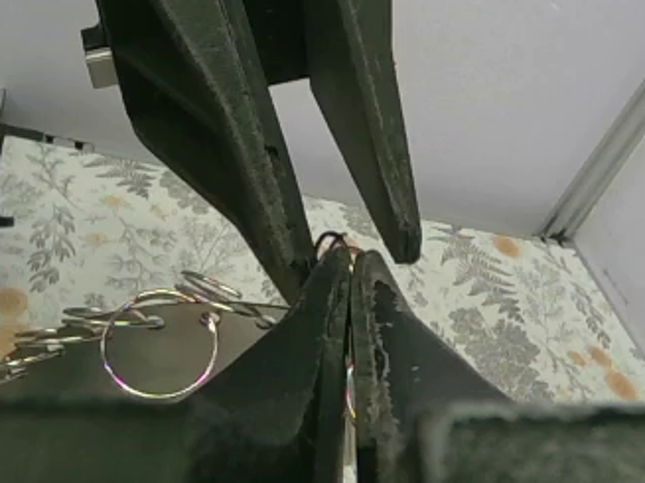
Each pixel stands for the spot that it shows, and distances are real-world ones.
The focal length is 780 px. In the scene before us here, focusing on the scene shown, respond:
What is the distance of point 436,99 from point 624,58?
23.8cm

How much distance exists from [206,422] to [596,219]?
1.058 metres

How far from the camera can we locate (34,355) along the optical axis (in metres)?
0.566

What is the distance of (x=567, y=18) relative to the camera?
85.2 cm

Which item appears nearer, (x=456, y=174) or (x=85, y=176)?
(x=85, y=176)

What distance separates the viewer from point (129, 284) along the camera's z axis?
2.162 ft

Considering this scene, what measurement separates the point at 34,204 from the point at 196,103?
56.7 centimetres

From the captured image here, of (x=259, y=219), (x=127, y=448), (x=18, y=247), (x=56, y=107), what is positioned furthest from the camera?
(x=56, y=107)

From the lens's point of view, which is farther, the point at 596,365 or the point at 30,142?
the point at 596,365

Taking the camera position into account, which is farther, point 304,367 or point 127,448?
point 304,367

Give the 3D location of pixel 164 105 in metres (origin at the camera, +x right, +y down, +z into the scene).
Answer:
(-0.038, -0.033, 0.186)

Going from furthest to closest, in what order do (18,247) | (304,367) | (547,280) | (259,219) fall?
(547,280) → (18,247) → (259,219) → (304,367)

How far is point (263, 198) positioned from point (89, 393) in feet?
1.454

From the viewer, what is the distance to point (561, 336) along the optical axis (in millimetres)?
855

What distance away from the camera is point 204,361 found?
618mm

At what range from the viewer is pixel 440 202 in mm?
1006

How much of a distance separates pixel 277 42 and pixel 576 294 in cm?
81.0

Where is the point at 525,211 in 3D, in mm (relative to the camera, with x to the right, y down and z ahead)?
(278, -41, 1048)

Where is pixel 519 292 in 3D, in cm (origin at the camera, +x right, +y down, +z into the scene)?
(22.6, 5.8, 88.4)

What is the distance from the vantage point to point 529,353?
806mm

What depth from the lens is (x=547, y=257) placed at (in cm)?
97.3

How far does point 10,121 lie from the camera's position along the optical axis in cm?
80.9

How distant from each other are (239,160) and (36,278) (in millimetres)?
515
